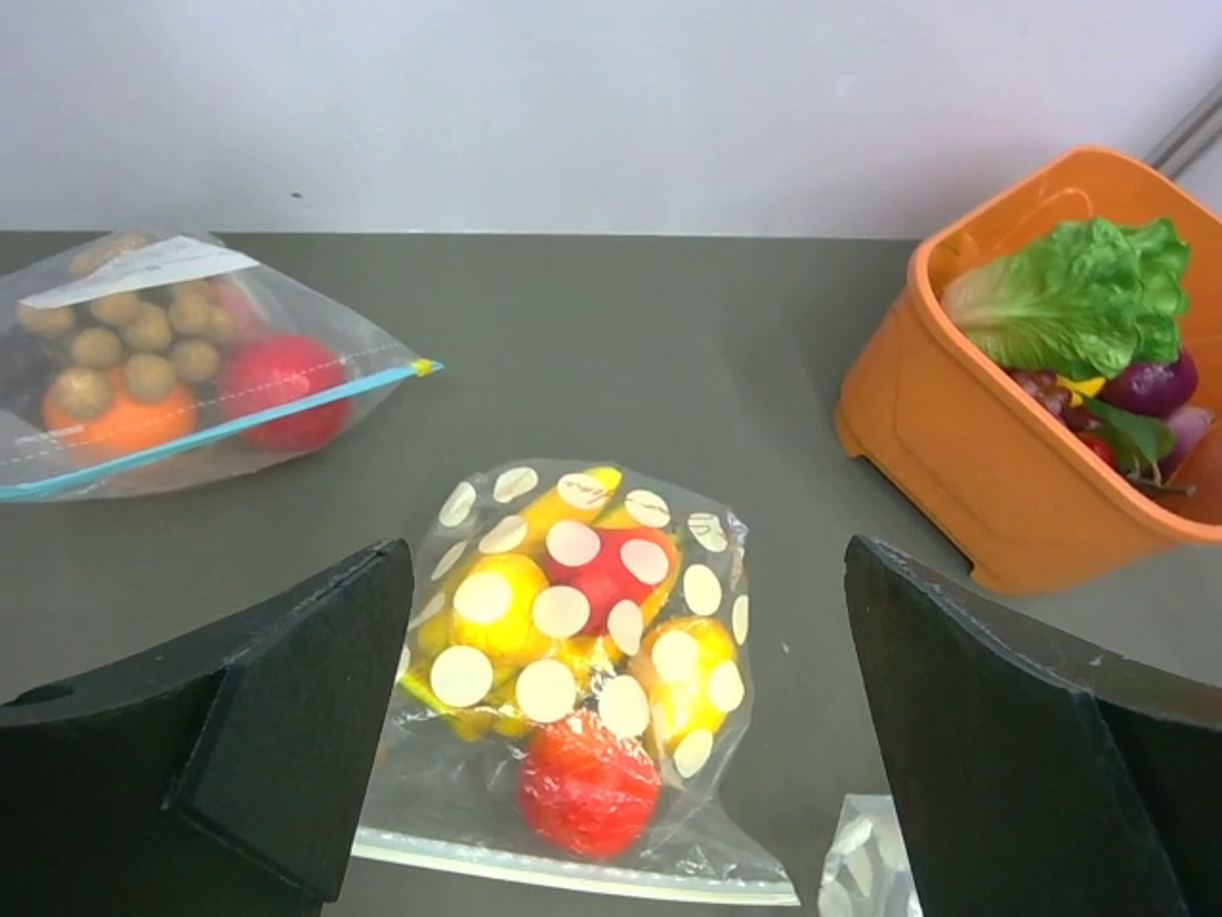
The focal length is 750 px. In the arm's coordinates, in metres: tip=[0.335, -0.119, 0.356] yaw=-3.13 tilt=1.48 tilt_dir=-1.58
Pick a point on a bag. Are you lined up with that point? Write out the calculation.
Bag: at (167, 363)
Where the gripper would land if lowered straight down: (492, 801)
Error right in the image: about -0.212 m
Error up in the image: about 0.215 m
Image right, in the arm's axes = (cos(yaw), sin(yaw)) = (cos(-3.13), sin(-3.13)) = (-1.000, -0.012)
Image up, in the arm's axes = (-sin(yaw), cos(yaw)) = (0.012, -1.000)
Move = error right * image right + error up * image up = -0.212 * (-1.000, -0.012) + 0.215 * (0.012, -1.000) = (0.215, -0.212) m
New position = tip + move = (0.335, -0.119) + (0.215, -0.212) = (0.550, -0.331) m
Distance to move = sqrt(0.215^2 + (-0.212)^2) = 0.302 m
Lined up (within 0.02 m)? 0.302 >= 0.02, so no
